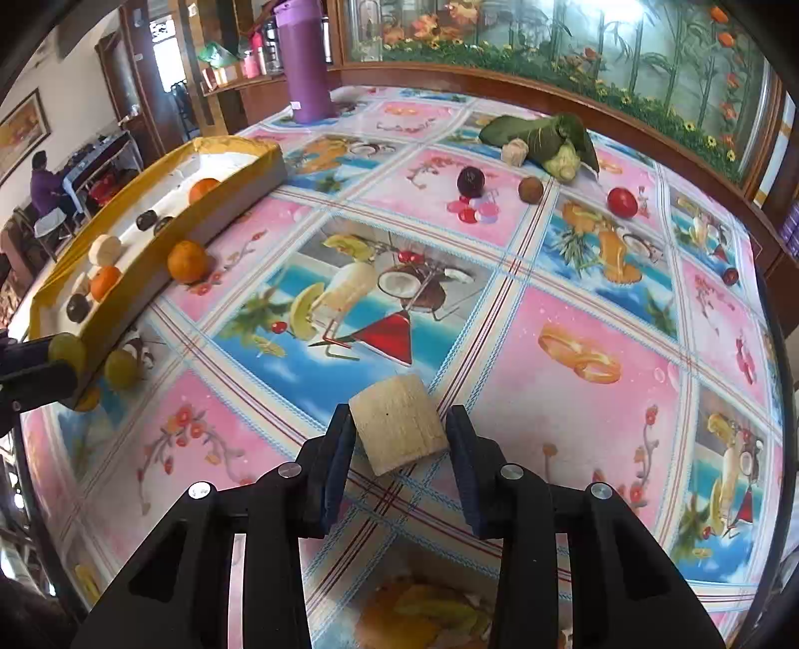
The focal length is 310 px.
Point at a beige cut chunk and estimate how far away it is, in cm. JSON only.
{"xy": [395, 415], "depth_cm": 10.0}
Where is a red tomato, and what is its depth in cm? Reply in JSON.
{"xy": [622, 203], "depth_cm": 20.9}
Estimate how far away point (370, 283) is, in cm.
17.8
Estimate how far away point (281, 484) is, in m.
0.07
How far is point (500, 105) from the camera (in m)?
0.35
